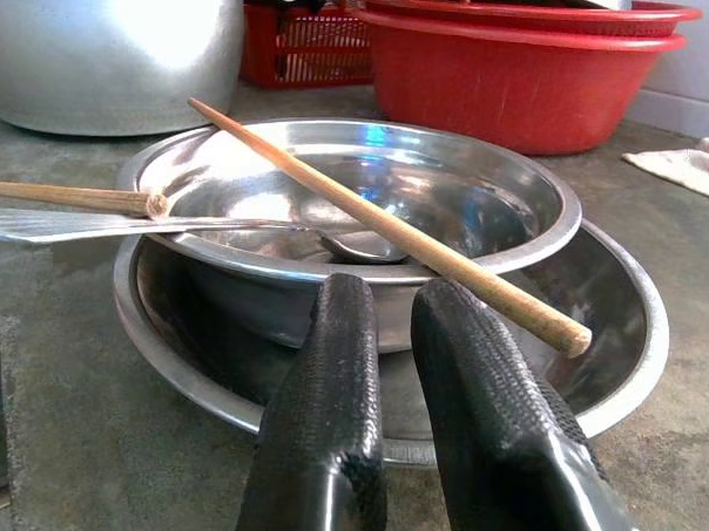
The spot at pixel (x=20, y=502): less than 5.3 cm from camera?
Answer: No
Does this frame include the stacked steel bowls?
Answer: Yes
Is the spot at pixel (x=224, y=484) more remote from the camera than the spot at pixel (x=370, y=410)?
Answer: Yes
